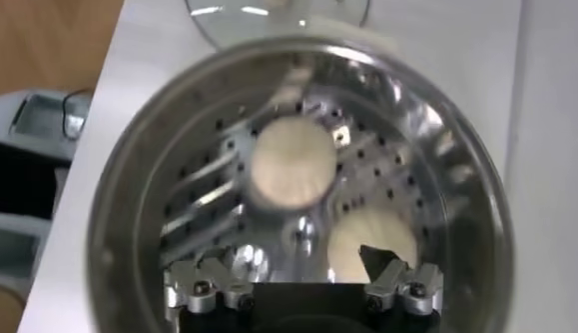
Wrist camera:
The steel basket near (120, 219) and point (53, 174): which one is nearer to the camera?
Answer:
the steel basket near (120, 219)
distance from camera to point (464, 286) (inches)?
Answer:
10 inches
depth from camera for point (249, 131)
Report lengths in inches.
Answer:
12 inches
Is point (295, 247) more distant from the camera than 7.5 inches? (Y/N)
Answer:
Y
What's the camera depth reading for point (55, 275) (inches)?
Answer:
16 inches
